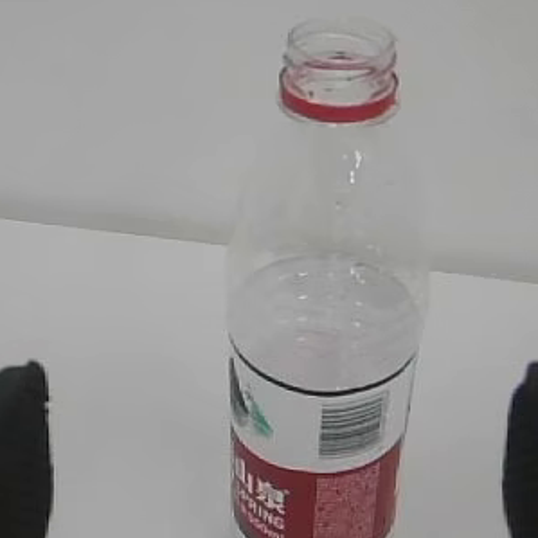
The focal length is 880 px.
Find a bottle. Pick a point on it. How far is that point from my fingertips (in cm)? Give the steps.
Where the fingertips would meet: at (274, 395), depth ≈ 12.1 cm
Bottle: at (324, 252), depth ≈ 24.9 cm
Forward = object depth − fingertip depth = 24.9 − 12.1 = 12.8 cm
Right of the fingertips ≈ 1.3 cm
Down from the fingertips ≈ -1.3 cm
Total distance = √(forward² + right² + down²) = √(12.8² + 1.3² + (-1.3)²) = 12.9 cm
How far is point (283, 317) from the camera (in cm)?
25.8
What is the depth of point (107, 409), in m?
0.42
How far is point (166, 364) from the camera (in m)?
0.45
